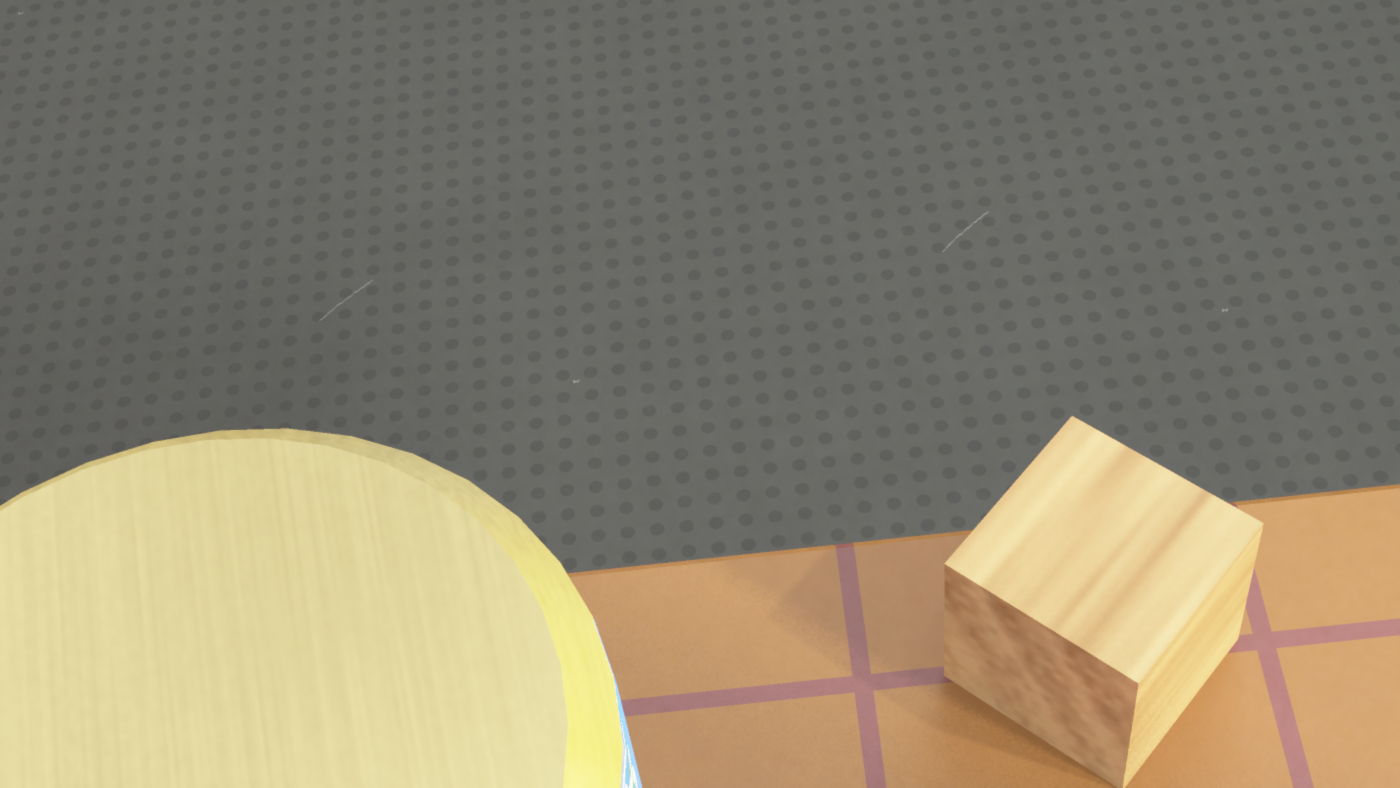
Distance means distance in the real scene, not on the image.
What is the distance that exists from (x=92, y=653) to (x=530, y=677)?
0.038 metres

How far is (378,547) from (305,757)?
0.81 inches

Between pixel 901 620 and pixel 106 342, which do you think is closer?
pixel 901 620

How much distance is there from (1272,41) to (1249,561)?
41.05 inches

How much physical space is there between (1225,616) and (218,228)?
3.385 feet

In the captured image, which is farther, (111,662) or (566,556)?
(566,556)

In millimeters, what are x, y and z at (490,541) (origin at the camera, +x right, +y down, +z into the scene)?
(-18, 13, 184)

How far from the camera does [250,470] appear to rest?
191mm

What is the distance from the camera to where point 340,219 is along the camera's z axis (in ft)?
4.064

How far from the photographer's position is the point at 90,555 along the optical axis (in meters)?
0.187

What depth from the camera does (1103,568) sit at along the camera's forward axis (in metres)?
0.271

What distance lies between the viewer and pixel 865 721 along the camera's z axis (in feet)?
0.964

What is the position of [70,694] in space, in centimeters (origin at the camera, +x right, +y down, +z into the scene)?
(-5.3, 2.5, 17.9)

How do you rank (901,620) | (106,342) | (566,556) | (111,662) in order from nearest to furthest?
(111,662)
(901,620)
(566,556)
(106,342)

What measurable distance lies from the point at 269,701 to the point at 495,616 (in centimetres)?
2.0

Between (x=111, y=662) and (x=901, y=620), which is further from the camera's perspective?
(x=901, y=620)

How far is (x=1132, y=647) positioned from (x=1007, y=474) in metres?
0.831

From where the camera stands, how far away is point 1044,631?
0.879ft

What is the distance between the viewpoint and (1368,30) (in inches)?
49.45

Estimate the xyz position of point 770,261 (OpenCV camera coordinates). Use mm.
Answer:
(40, -75, 1189)

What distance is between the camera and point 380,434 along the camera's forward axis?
1140mm

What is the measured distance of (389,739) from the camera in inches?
6.83

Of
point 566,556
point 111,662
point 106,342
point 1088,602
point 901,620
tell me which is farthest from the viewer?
point 106,342
